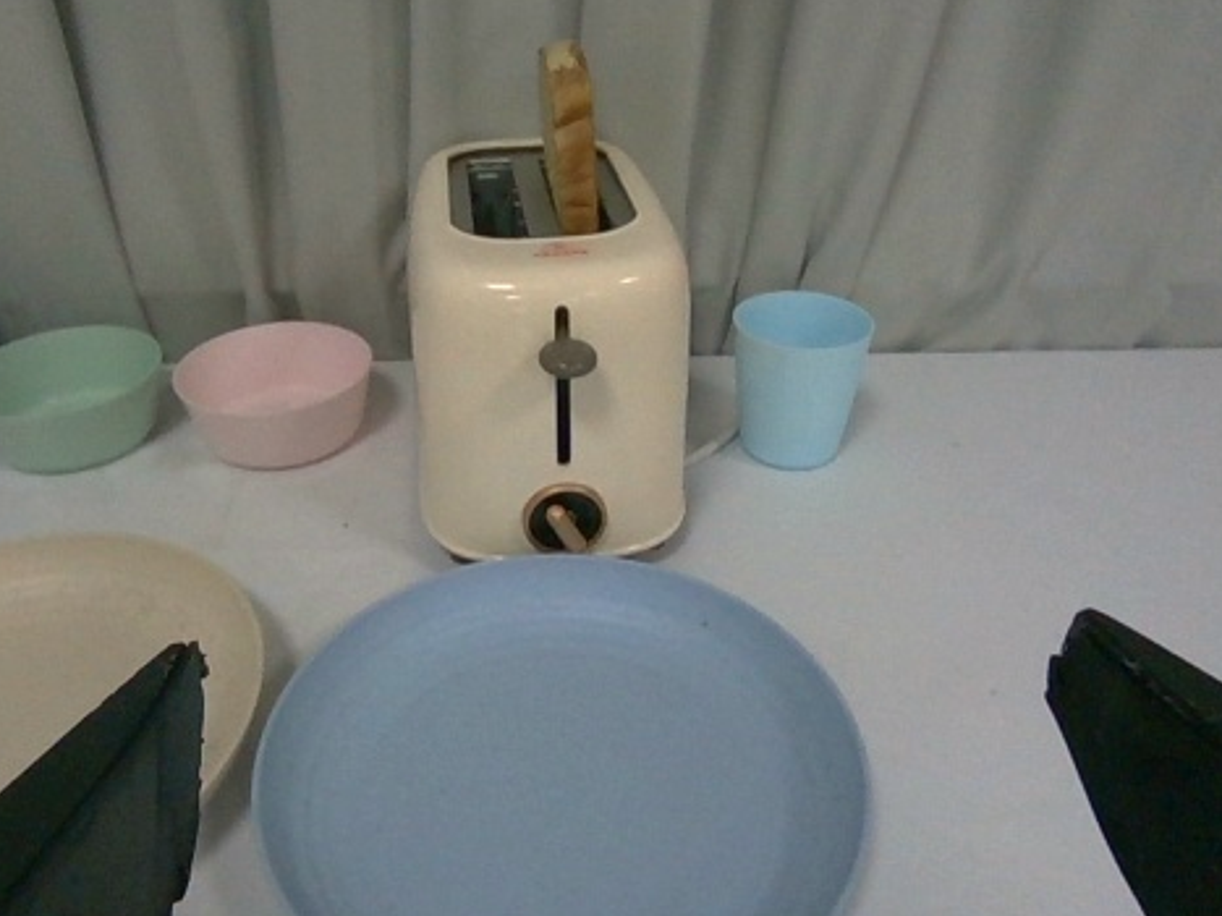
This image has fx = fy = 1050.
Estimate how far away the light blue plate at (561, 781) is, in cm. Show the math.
Actual size ≈ 22.3 cm
Opposite edges: (252, 792), (867, 792)
Apparent size = 867 - 252 = 615 px
Distance from the camera = focal length × actual size / apparent size = 1050 × 22.3 / 615 = 38.1 cm
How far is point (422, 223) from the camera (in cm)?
49.8
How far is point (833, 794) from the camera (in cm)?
38.4
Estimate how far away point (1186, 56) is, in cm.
59.9
